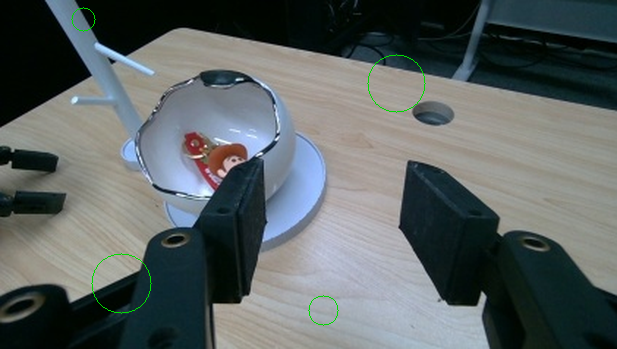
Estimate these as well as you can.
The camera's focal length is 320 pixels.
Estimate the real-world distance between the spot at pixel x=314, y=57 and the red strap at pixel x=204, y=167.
29.2 centimetres
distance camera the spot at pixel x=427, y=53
173.3 centimetres
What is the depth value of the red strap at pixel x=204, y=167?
32.0 centimetres
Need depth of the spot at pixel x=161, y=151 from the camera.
30.1 centimetres
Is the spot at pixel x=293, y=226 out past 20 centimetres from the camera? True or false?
true
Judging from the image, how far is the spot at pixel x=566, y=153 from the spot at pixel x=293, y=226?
29.6 centimetres
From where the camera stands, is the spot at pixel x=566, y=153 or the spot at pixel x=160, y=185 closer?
the spot at pixel x=160, y=185
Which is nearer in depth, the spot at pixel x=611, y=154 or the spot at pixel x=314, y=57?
the spot at pixel x=611, y=154
